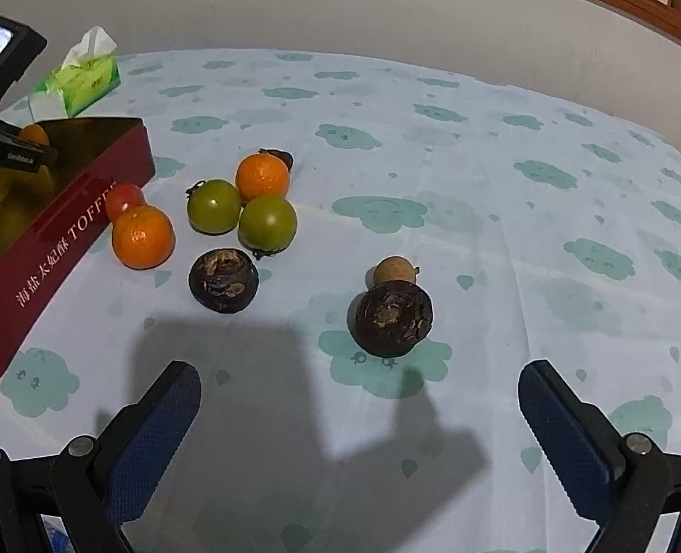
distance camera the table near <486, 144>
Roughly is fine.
roughly 37 centimetres
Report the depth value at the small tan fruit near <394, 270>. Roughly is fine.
roughly 21 centimetres
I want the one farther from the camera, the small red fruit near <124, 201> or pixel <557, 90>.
pixel <557, 90>
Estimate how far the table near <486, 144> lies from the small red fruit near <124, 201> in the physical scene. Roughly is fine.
roughly 35 centimetres
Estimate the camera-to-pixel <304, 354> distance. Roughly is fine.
roughly 19 centimetres
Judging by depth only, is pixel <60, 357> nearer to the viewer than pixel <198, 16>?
yes
